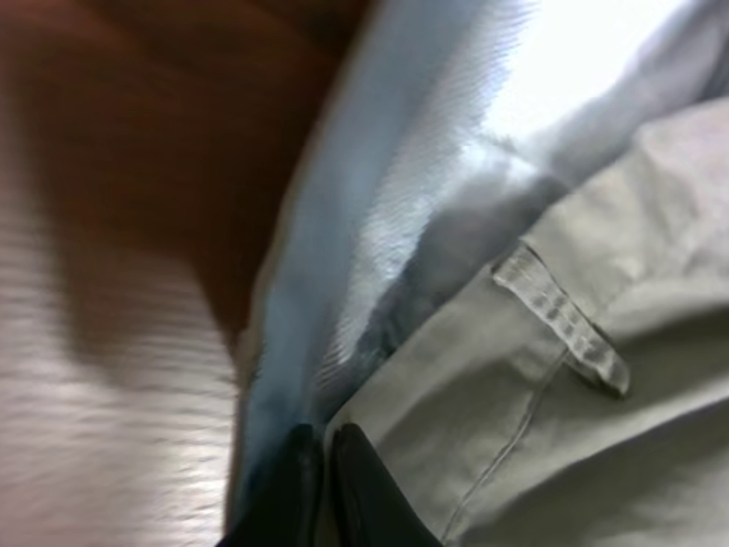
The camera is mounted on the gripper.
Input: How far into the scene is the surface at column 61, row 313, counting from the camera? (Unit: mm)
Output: approx. 101 millimetres
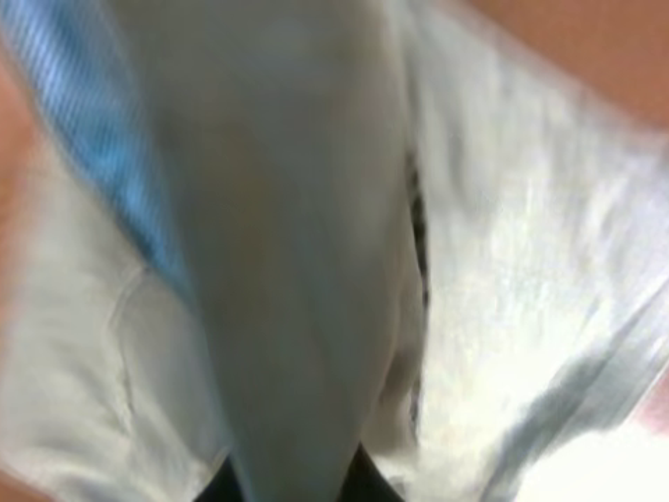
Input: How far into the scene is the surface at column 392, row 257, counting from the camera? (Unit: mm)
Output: approx. 233 millimetres
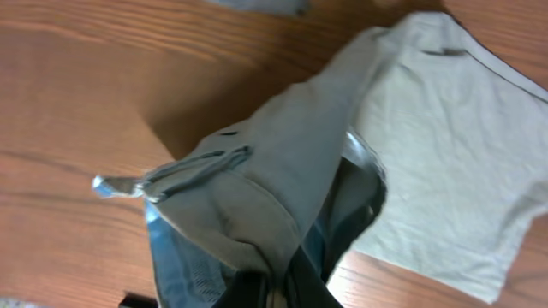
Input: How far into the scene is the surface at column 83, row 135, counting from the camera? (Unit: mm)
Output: approx. 408 millimetres
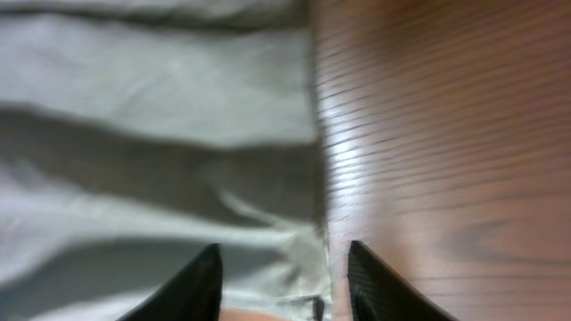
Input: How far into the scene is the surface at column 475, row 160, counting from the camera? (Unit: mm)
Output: approx. 147 millimetres
